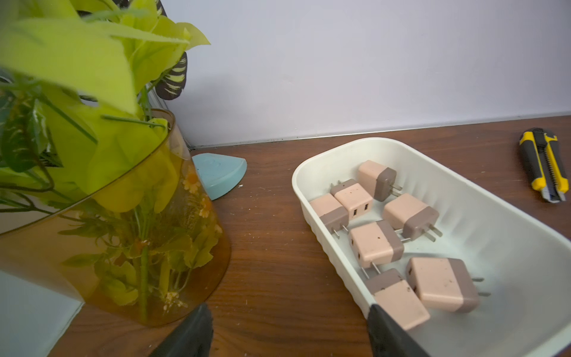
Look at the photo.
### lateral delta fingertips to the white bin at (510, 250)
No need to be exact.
right: 21 cm

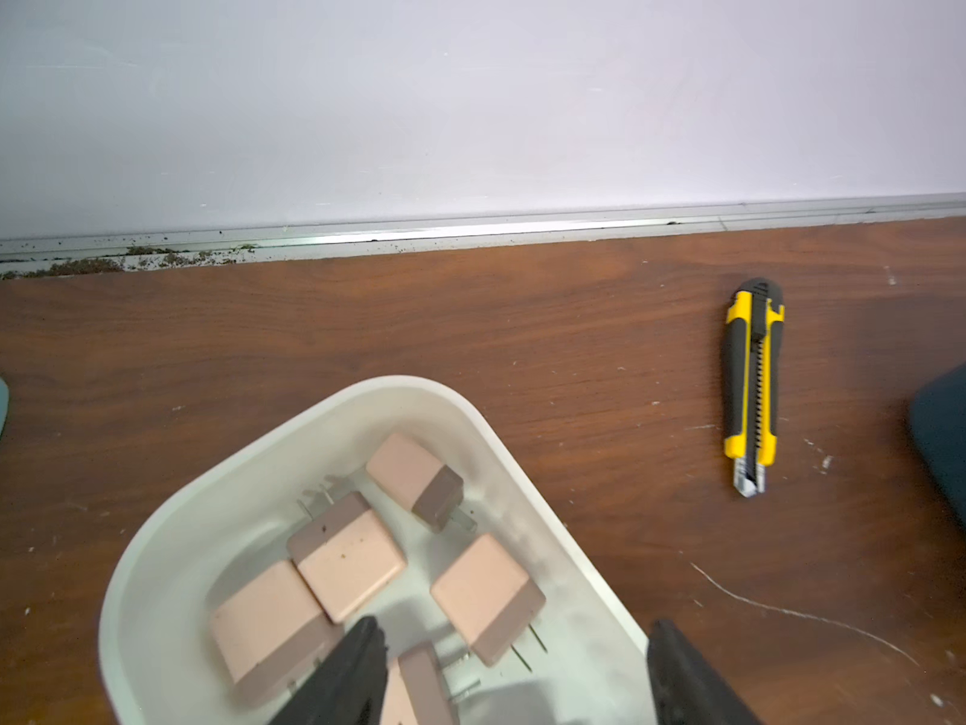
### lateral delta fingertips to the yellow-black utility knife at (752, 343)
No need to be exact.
right: 18 cm

